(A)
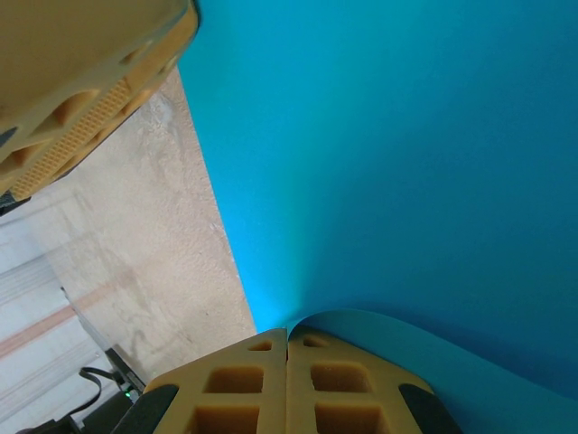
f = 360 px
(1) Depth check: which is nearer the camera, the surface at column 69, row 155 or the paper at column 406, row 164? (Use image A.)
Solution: the paper at column 406, row 164
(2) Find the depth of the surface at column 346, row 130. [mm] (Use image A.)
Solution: 61 millimeters
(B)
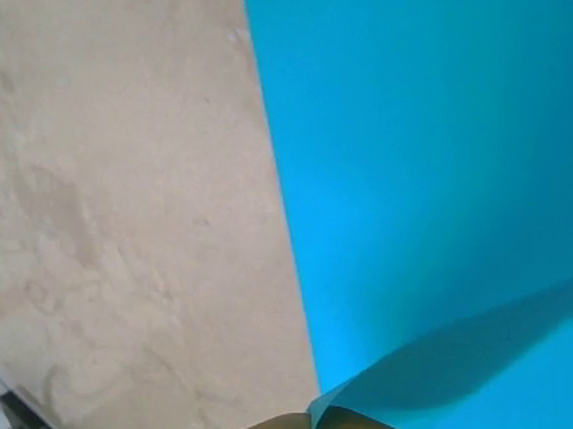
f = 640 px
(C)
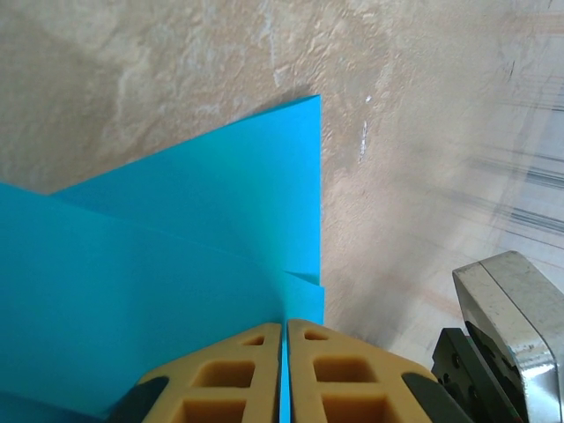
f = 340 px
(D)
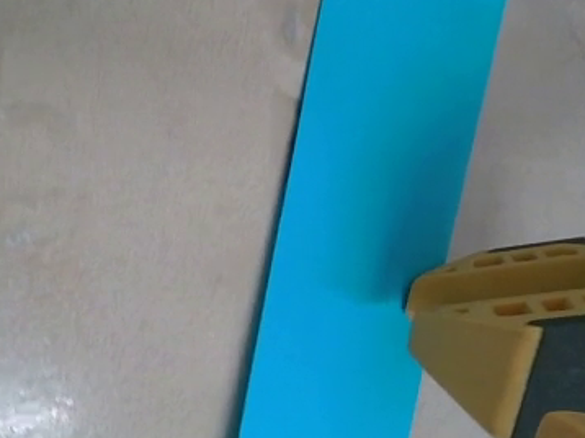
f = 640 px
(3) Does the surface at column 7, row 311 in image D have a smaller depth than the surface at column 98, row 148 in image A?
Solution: yep
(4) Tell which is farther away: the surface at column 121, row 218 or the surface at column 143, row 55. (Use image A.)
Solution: the surface at column 121, row 218
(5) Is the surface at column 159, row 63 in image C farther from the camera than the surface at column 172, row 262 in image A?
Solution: nope
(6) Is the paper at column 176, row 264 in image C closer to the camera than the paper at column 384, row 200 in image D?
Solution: yep
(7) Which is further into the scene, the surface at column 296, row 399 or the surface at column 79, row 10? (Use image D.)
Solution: the surface at column 296, row 399
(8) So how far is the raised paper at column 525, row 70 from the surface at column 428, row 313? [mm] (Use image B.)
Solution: 54 millimeters
